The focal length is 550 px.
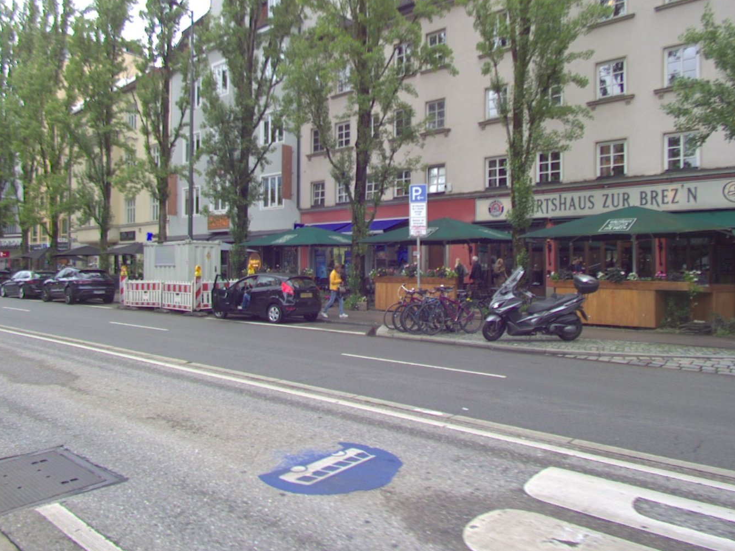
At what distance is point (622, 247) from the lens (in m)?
20.6

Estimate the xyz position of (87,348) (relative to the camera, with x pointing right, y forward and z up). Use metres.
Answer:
(-4.98, 9.73, -1.25)

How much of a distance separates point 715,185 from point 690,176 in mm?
769

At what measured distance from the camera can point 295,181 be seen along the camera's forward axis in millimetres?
31631

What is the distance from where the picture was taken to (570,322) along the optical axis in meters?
11.4

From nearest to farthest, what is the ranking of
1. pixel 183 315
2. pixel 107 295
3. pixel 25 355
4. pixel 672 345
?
pixel 25 355 < pixel 672 345 < pixel 183 315 < pixel 107 295

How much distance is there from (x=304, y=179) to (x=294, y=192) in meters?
1.03

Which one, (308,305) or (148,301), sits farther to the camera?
(148,301)

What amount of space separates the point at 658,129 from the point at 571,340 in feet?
39.3

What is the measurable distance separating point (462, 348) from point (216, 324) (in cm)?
824

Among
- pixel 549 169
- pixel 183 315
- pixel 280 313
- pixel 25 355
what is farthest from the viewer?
pixel 549 169

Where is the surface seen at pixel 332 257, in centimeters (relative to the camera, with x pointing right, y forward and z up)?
(-207, 3258, 105)

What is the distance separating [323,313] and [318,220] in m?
13.9

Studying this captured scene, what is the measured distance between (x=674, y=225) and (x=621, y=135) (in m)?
8.20

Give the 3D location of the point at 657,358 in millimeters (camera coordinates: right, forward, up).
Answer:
(5060, 9905, -1393)

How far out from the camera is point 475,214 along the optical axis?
24317mm

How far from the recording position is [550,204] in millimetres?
22211

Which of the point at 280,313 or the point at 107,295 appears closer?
the point at 280,313

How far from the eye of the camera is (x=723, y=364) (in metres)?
9.34

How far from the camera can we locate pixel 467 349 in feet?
37.0

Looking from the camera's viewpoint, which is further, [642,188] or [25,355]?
[642,188]

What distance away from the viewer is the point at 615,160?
25003mm

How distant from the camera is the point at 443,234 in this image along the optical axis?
1792 centimetres
